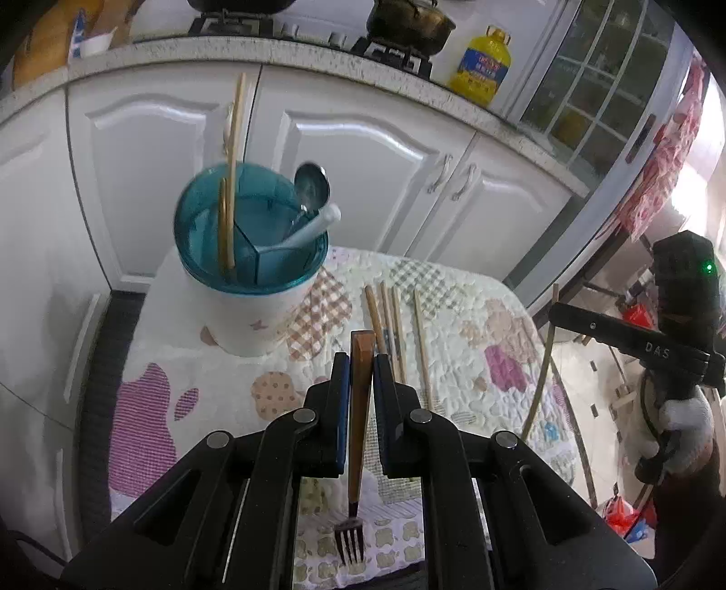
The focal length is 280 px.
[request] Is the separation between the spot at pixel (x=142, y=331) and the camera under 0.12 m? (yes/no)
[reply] No
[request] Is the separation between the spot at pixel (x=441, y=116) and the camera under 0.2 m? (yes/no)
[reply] No
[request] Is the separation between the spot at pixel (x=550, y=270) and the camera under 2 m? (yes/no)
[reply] Yes
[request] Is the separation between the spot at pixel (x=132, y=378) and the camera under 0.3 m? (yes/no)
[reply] Yes
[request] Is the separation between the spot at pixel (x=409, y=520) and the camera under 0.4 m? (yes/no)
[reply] Yes
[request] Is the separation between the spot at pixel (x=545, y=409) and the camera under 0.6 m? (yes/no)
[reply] Yes
